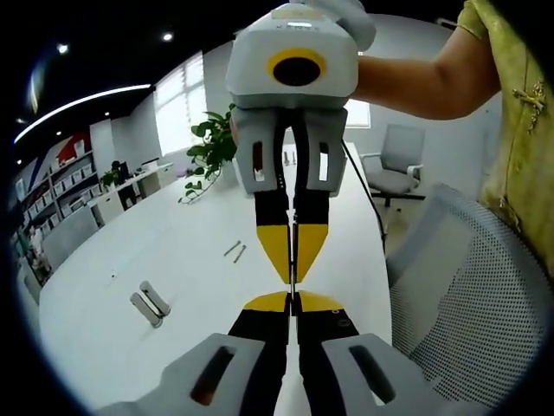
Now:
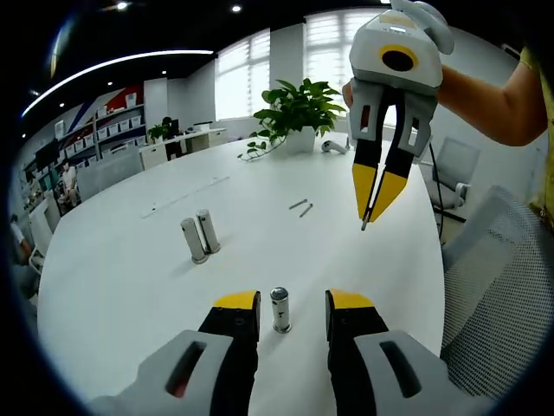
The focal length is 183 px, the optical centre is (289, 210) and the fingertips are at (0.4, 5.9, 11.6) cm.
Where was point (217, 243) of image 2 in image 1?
[167, 305]
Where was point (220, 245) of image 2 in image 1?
[170, 307]
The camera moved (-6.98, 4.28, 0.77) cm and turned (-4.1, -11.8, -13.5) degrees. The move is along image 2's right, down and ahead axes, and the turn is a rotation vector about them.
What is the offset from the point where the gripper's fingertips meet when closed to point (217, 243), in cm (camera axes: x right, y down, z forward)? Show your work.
Match in image 1: (167, 305)
Lens distortion: too large to triangulate
Estimated depth ~ 25.5 cm
Right of the camera ~ -10.8 cm
Down from the camera ~ 4.8 cm
From the fingertips = (right, down, depth) - fingertips = (-10.8, 4.8, 25.5) - (0.4, 5.9, 11.6) = (-11.2, -1.1, 13.9) cm
Between the fingers? no
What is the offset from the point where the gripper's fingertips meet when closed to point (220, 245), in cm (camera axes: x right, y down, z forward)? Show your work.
Match in image 1: (170, 307)
Lens distortion: too large to triangulate
Estimated depth ~ 26.3 cm
Right of the camera ~ -10.7 cm
Down from the camera ~ 5.3 cm
From the fingertips = (right, down, depth) - fingertips = (-10.7, 5.3, 26.3) - (0.4, 5.9, 11.6) = (-11.1, -0.6, 14.7) cm
Between the fingers? no
